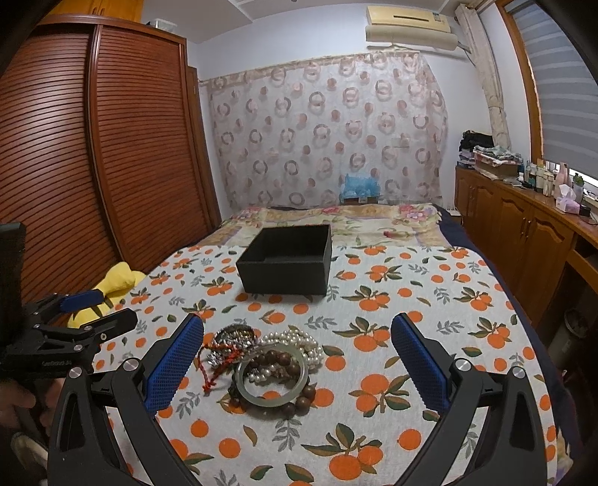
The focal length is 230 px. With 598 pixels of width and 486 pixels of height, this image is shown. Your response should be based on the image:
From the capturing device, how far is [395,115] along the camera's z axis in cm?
167.4

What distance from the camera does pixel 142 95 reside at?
76.8 centimetres

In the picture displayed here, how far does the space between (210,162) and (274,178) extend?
71.4 centimetres

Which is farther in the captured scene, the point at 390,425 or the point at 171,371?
the point at 390,425

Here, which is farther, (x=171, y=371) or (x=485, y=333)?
(x=485, y=333)

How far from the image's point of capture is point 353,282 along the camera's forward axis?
34.0 centimetres

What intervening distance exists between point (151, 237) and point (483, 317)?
1.245m

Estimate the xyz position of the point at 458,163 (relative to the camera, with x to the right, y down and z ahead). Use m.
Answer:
(1.551, -0.858, 1.712)

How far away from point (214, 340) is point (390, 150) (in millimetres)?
2133

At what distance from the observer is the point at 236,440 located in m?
0.151

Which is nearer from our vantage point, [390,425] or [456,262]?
[390,425]

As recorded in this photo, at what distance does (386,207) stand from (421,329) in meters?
1.290

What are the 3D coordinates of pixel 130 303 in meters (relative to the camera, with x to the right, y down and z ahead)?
(-0.327, 0.100, 0.356)

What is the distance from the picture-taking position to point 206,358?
0.798 ft

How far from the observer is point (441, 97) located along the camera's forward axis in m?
1.444

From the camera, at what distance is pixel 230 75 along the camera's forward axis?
177.4cm

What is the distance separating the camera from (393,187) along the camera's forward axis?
6.509 feet

